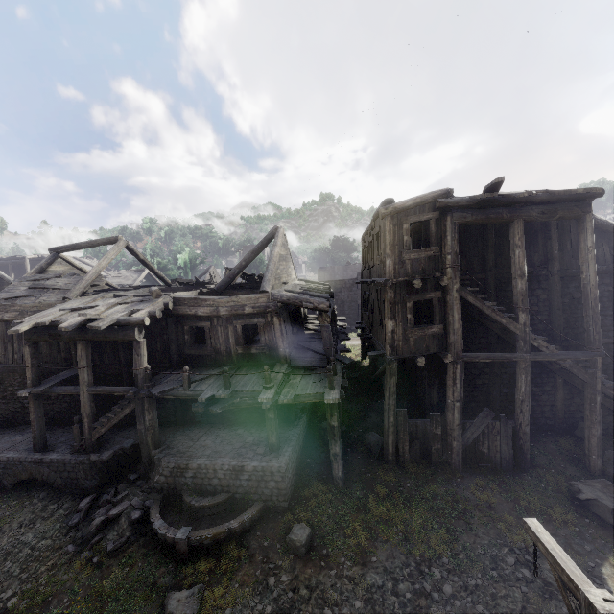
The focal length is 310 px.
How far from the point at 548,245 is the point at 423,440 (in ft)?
30.8

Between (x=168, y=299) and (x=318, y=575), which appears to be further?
(x=168, y=299)

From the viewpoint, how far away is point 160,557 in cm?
902

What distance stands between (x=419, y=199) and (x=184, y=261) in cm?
4720

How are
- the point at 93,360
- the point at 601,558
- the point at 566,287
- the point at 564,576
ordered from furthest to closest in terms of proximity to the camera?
the point at 93,360, the point at 566,287, the point at 601,558, the point at 564,576

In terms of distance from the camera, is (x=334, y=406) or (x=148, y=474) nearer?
(x=334, y=406)

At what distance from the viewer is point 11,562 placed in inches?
366

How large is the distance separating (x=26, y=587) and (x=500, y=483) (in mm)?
14683

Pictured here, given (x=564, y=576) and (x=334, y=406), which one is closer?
(x=564, y=576)

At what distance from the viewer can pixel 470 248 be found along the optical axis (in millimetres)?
12852

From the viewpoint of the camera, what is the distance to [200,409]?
10.6m

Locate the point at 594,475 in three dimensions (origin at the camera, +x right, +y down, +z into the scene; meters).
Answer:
(10.08, 5.90, 10.77)

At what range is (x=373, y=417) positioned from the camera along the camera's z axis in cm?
1434

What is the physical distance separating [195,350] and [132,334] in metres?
2.75

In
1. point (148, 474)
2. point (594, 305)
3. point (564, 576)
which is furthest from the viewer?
point (148, 474)

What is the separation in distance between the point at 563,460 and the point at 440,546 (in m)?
6.34

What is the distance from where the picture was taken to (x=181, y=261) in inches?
1977

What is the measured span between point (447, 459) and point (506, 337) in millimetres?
5526

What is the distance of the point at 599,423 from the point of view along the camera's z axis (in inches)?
420

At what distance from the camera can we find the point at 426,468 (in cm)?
1140

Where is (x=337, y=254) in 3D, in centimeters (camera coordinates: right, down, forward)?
(664, -1150, 6750)

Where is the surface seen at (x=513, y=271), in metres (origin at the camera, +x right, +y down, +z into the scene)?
(7.27, -1.26, 10.79)

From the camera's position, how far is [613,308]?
40.9ft
